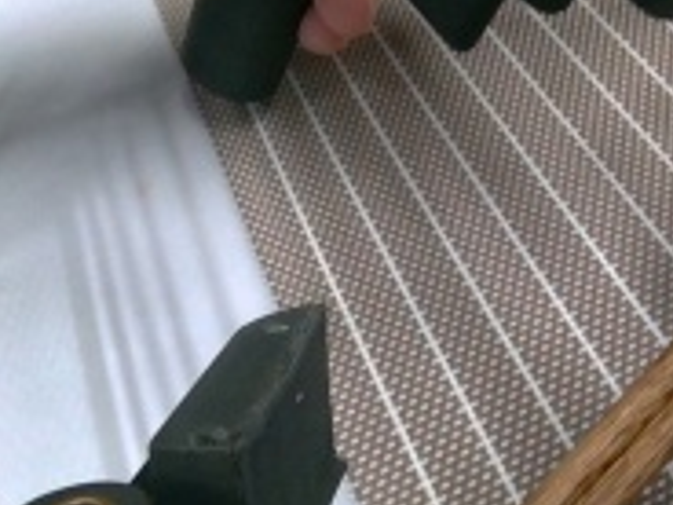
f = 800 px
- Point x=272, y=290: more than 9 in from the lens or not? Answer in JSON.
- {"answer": false}
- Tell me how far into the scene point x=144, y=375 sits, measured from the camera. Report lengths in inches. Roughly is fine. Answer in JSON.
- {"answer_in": 7}
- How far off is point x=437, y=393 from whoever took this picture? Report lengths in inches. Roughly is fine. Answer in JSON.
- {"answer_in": 6}
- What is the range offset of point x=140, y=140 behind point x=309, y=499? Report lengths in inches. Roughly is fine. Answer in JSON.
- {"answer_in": 5}
